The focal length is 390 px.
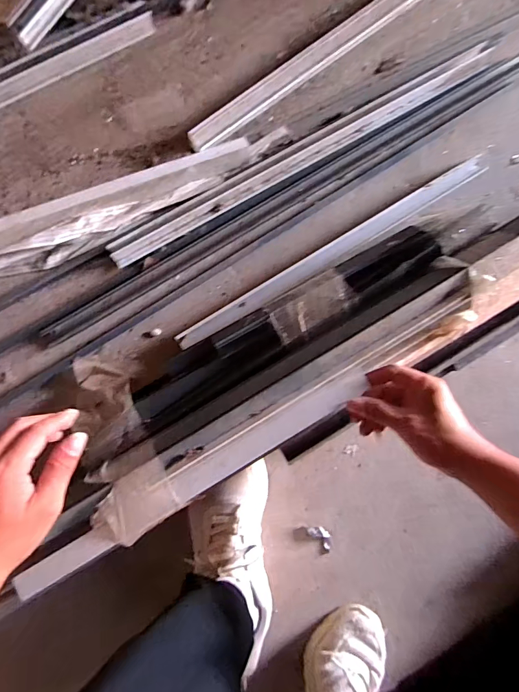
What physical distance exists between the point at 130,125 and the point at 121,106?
28 millimetres

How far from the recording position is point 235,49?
21.07 inches

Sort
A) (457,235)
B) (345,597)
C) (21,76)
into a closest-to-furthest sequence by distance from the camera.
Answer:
1. (457,235)
2. (21,76)
3. (345,597)

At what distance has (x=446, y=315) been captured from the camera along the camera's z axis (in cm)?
43.5

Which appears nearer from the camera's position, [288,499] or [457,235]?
[457,235]

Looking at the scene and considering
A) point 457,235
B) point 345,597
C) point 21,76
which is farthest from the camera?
point 345,597

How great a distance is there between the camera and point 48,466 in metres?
0.356

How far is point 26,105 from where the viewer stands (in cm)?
50.7

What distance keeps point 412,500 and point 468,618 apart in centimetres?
19.2

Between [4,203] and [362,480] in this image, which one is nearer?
[4,203]

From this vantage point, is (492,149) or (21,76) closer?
(21,76)

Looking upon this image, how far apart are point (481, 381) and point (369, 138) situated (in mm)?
415

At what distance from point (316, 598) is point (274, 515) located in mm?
143

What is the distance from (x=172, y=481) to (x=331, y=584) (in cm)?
34.1

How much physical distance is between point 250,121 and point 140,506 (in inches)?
20.00

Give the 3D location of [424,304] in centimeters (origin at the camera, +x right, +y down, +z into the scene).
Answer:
(18.2, -4.6, 42.6)

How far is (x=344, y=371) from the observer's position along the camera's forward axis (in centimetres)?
42.2

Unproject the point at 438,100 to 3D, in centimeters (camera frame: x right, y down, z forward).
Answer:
(26.2, -36.0, 56.7)

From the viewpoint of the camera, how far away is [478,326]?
47.4 cm

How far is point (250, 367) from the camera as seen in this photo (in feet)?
1.515

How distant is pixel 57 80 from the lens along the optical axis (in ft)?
1.657

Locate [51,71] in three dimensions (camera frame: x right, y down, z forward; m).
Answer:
(-0.269, -0.356, 0.501)

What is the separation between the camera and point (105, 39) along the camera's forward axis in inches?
19.71
